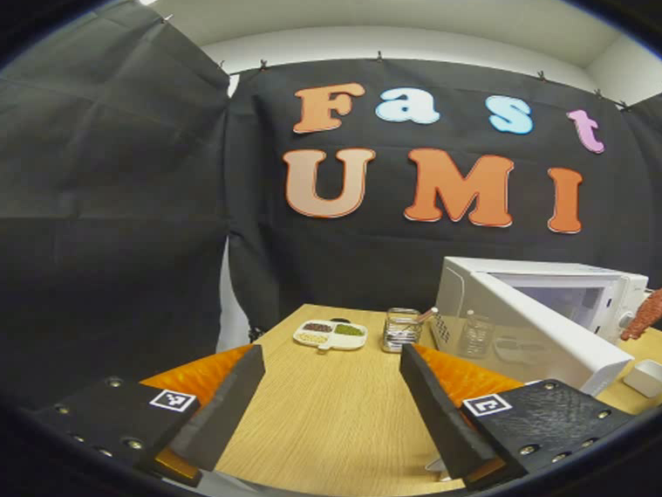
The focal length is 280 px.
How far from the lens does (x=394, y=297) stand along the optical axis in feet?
3.065

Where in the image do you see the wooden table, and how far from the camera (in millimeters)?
(328, 418), 336 millimeters

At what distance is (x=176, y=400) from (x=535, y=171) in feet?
3.627

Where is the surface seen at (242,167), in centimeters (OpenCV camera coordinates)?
(-35.1, -36.2, 101.9)

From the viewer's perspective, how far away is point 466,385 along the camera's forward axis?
9.7cm

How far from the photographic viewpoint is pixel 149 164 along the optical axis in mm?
657

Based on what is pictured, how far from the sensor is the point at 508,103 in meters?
0.771

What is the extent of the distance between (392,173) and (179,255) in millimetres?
759

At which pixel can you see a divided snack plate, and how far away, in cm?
[331,334], 65.8 cm

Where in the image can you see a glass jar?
[400, 328]

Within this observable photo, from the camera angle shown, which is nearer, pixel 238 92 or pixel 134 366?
pixel 134 366

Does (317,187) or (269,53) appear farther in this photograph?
(269,53)

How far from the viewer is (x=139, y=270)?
64.2 centimetres

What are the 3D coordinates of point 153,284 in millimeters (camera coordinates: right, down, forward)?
(-524, 125, 703)

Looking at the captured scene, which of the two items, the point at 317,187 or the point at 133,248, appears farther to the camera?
the point at 317,187

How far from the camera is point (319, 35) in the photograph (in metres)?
1.087

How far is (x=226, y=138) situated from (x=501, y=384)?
47.27 inches

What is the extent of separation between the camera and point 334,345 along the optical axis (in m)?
0.593

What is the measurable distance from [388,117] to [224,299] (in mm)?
1019

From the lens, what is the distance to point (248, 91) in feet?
3.359
